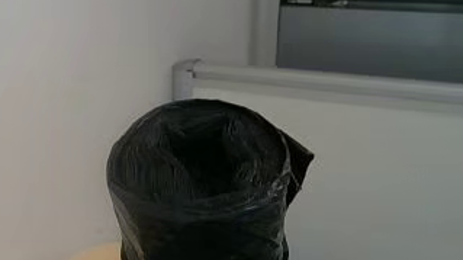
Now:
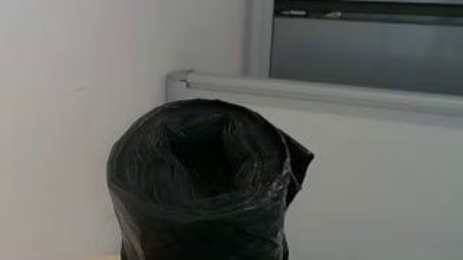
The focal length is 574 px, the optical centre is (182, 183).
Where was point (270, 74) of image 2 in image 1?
[277, 62]
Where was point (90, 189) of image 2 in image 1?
[97, 178]
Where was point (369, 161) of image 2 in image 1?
[374, 151]
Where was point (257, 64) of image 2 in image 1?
[264, 51]
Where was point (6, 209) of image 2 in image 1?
[15, 199]
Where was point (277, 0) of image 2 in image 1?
out of view
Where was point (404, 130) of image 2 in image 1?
[409, 119]
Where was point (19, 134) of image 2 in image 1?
[27, 125]
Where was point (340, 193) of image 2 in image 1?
[345, 182]
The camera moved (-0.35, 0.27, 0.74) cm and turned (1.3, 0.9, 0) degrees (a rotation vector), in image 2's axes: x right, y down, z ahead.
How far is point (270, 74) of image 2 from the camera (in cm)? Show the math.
Match in image 1: (277, 62)
Lens distortion: small
Without the rotation = (277, 62) rotated by (-1.3, -0.9, 0) degrees = (267, 76)
Parallax in x = 267 - 270 = -3 px, too small to triangulate
Depth ~ 107.8 cm
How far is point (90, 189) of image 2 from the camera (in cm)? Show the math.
Match in image 1: (97, 178)
Lens distortion: small
Without the rotation = (97, 178) rotated by (-1.3, -0.9, 0) degrees = (88, 191)
Parallax in x = 88 - 90 = -2 px, too small to triangulate
Depth ~ 66.2 cm
